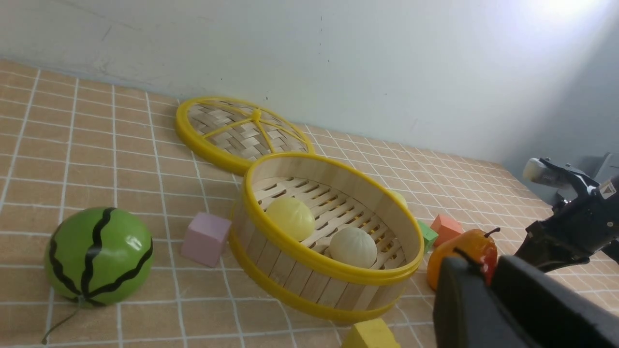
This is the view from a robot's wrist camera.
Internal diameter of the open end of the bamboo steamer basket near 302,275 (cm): 21.6 cm
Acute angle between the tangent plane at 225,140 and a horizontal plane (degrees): 15 degrees
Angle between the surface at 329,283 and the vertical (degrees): 2 degrees
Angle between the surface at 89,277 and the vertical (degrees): 16 degrees
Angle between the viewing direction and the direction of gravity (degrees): 64 degrees
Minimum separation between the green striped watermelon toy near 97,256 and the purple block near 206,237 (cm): 6.6 cm
